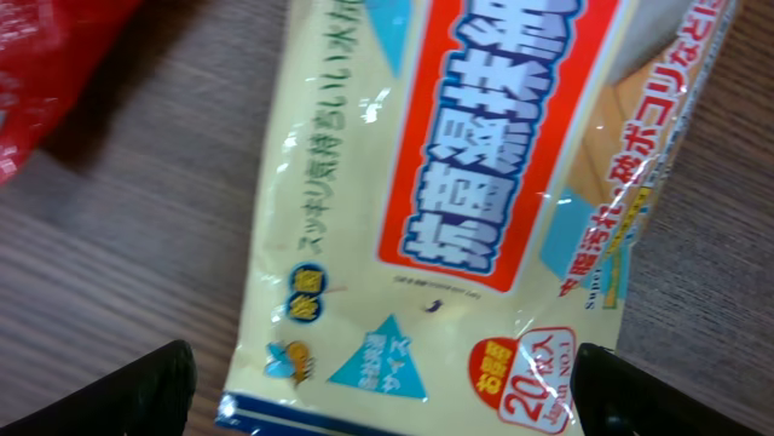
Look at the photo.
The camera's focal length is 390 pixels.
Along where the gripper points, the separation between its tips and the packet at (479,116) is 36 millimeters.
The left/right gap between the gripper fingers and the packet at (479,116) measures 26 millimeters to the right.
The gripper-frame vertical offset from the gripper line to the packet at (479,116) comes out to 52 millimeters up.
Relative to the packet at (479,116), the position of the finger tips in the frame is lower.
